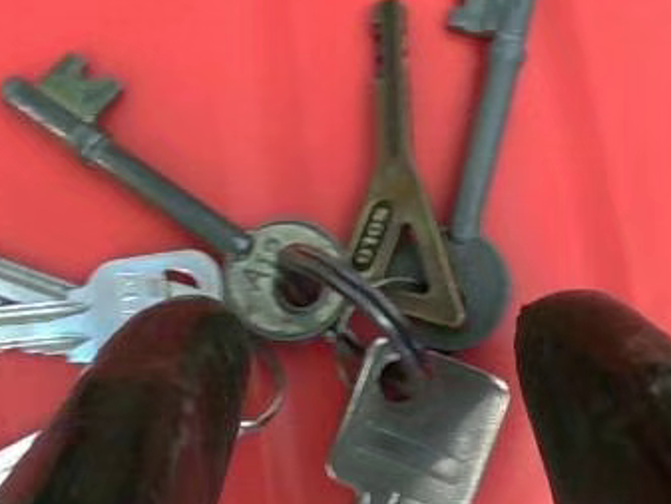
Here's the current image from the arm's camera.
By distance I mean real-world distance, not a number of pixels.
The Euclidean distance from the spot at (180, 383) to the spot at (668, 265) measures 7.8 cm.
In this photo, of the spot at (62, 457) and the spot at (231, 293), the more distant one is the spot at (231, 293).
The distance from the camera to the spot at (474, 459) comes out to 9.8 cm.
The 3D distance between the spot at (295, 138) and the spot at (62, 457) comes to 6.6 cm.
